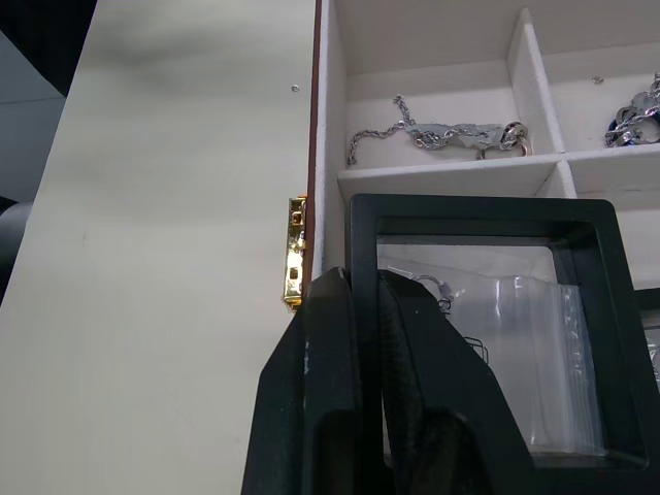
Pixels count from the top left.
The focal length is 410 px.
relative depth point [524, 212] wrt point [320, 356]:
4.3 cm.
real distance point [634, 206] to point [320, 356]:
14.3 cm.
distance from camera to point [634, 206]:
14.5 cm.
closer to camera (point [336, 66] vs point [342, 314]):
Point [342, 314].
sensor-to-point [336, 100] distance:
14.7 cm.
